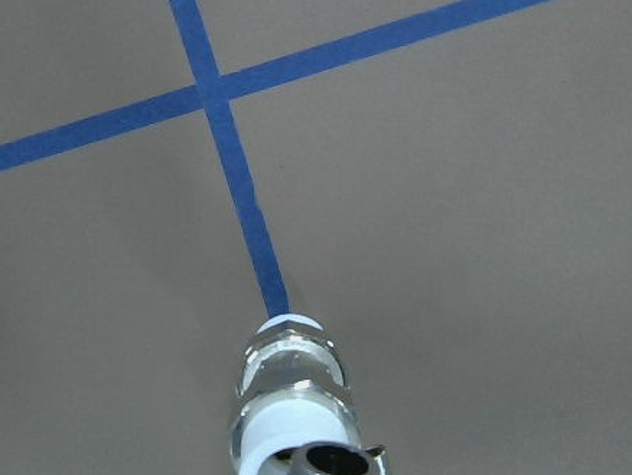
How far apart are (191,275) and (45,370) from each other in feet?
0.250

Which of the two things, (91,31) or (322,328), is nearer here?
(91,31)

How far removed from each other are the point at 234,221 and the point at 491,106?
0.110 metres

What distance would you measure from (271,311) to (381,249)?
5.2cm

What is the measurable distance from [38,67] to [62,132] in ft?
0.088

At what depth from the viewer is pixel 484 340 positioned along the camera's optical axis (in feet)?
0.926

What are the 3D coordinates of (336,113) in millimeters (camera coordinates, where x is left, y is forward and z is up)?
(-8, 259, 49)

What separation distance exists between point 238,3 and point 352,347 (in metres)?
0.145

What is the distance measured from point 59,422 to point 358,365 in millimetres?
131

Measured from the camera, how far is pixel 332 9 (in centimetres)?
25.0

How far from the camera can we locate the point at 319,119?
259mm

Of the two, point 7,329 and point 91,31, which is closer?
point 91,31

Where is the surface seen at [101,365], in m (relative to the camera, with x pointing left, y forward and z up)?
(0.091, 0.279, -0.054)

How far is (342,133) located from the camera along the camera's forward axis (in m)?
0.261

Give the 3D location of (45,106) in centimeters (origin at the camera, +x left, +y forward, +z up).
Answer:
(10.7, 25.4, 5.2)

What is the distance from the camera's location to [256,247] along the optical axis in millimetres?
269

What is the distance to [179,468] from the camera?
0.291 meters

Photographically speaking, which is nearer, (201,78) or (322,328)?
(201,78)

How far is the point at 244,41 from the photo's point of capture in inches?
9.90

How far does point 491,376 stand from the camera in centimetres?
28.6

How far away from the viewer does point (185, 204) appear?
10.43 inches
